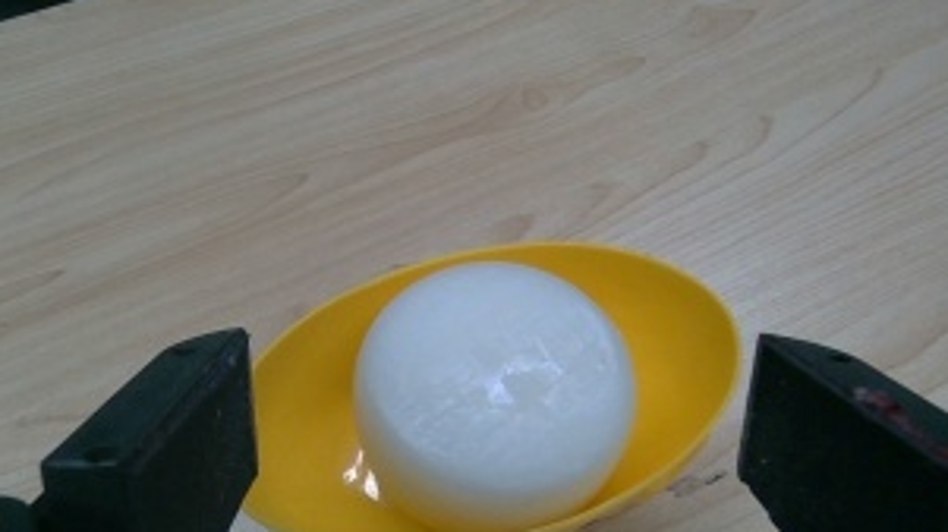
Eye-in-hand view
> Moving the round white soap bar horizontally to reach the yellow bowl at (313, 498): right or left?
left
> Given a 0.043 meters finger opening, is the round white soap bar narrow enough?
no
> As the frame is displayed, does the yellow bowl at (313, 498) sit down or up from the round white soap bar?
down
